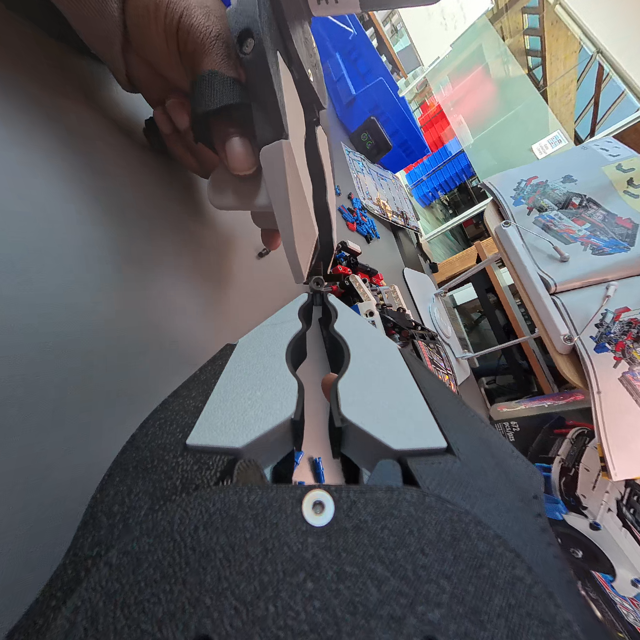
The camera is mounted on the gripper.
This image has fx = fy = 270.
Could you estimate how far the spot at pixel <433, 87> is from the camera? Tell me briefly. The estimated depth of the spot at pixel <433, 87> from the camera is 434.0 centimeters.
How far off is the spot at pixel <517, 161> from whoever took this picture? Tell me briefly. The range from the camera to the spot at pixel <517, 161> is 371.5 centimeters.
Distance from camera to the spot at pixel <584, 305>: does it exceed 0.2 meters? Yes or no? yes
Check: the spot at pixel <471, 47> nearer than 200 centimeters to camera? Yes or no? no
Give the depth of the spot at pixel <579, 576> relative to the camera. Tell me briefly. Relative to the camera, the spot at pixel <579, 576> sits at a depth of 37.5 centimeters.
